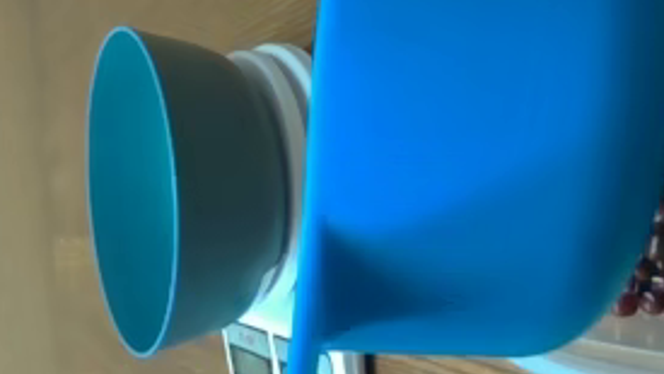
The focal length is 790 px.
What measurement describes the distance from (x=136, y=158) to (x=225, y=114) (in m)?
0.136

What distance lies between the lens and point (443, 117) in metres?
0.097

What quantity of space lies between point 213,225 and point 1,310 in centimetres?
88.2

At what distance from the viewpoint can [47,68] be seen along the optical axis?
1.117 meters

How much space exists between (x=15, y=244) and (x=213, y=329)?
0.827 meters

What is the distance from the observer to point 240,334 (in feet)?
1.588

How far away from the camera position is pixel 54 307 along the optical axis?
1.142m

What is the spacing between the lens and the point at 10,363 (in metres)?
1.102

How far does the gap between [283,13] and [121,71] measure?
0.330 feet

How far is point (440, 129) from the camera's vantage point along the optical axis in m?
0.097

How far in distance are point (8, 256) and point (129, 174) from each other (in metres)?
0.729

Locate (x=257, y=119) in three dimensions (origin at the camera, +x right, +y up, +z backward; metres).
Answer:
(-0.035, 0.031, -0.368)

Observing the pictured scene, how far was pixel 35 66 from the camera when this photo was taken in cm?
113.3

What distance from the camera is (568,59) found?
0.100 metres

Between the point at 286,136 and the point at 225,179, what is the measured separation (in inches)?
1.83

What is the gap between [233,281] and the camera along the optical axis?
35.9 centimetres

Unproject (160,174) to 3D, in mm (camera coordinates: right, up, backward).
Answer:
(-104, 7, -475)

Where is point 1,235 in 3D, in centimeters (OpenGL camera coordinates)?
(-47.2, -6.9, -109.8)
